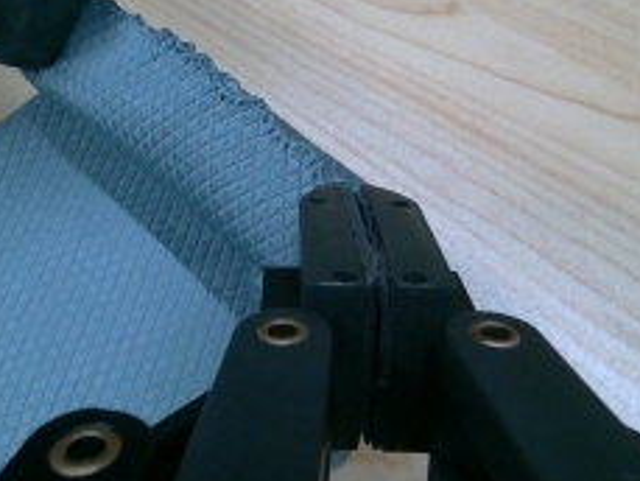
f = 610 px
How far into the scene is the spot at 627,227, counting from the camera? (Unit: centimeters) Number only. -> 13.5
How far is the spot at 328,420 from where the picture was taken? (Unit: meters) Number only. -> 0.062
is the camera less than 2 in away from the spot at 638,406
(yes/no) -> No
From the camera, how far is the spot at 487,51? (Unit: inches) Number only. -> 6.3
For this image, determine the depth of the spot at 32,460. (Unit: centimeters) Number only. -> 5.5
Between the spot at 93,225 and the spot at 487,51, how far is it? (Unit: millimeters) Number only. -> 109
